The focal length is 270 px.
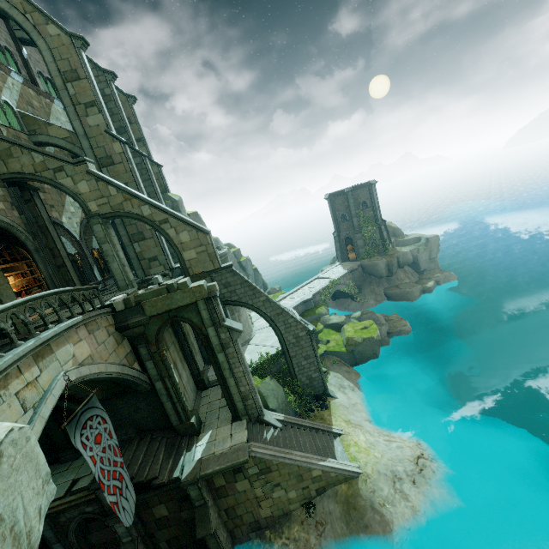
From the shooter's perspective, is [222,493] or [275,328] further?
[275,328]

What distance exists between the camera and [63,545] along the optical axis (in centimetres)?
1180

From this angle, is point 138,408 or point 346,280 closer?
point 138,408

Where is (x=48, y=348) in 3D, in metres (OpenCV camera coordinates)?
(-7.26, 2.38, 8.81)

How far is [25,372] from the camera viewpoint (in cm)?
779

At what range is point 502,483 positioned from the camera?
13258mm

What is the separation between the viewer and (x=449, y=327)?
105ft

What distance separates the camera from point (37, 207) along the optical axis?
1528 cm

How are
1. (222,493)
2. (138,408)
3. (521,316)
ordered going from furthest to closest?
1. (521,316)
2. (138,408)
3. (222,493)

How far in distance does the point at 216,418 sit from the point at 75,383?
332 inches

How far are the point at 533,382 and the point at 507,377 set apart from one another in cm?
183

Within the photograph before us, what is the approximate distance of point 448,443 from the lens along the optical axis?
51.9 feet

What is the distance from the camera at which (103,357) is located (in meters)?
11.3

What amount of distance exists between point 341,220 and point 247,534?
33.4 metres

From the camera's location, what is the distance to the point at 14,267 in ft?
60.0

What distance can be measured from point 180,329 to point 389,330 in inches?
776

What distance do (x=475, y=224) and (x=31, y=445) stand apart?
9460 centimetres

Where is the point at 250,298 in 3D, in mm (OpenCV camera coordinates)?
(-1513, 1513, 17609)

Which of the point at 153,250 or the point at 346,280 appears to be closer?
the point at 153,250

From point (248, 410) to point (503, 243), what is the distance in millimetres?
70265

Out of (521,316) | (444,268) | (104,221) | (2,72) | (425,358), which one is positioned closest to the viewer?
(104,221)

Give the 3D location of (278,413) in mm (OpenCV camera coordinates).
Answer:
(226, 8149, 16047)

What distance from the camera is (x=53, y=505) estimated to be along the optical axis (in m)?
11.6
